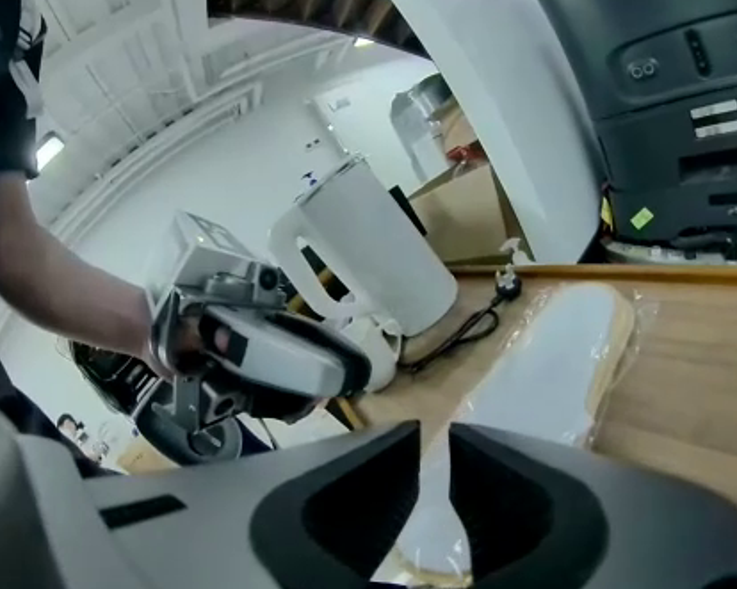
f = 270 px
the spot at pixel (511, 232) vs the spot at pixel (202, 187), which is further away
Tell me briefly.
Farther: the spot at pixel (202, 187)
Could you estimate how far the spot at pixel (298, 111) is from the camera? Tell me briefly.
Roughly 2.98 m.
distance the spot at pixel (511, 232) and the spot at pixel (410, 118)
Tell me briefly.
Roughly 1.48 m in a straight line.
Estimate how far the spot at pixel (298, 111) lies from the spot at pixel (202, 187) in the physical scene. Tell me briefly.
Approximately 1.42 m.
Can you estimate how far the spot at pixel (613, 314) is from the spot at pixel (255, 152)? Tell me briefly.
Somewhere around 3.54 m.
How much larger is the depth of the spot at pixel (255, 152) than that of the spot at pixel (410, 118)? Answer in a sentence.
It's 1.22 m deeper.
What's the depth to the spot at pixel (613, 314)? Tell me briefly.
Estimated at 0.17 m.
